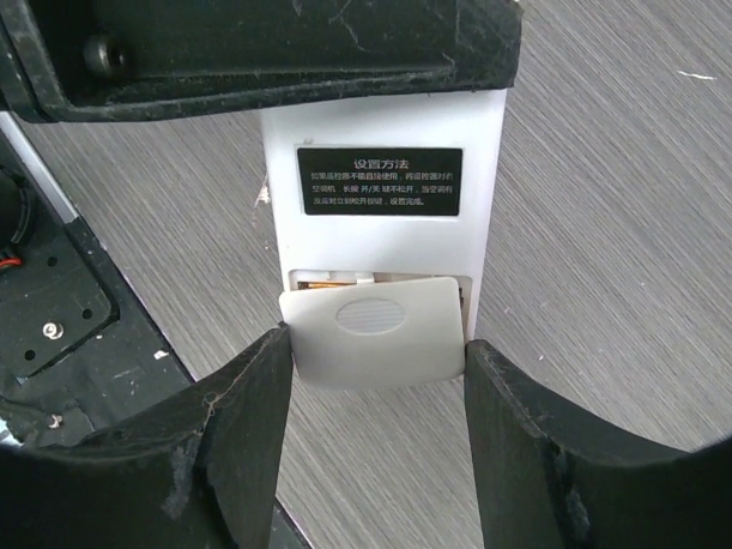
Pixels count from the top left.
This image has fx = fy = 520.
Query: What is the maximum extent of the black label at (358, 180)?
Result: approximately 0.036 m
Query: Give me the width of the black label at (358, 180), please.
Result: approximately 0.016 m
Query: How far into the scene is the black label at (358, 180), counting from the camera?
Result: approximately 0.117 m
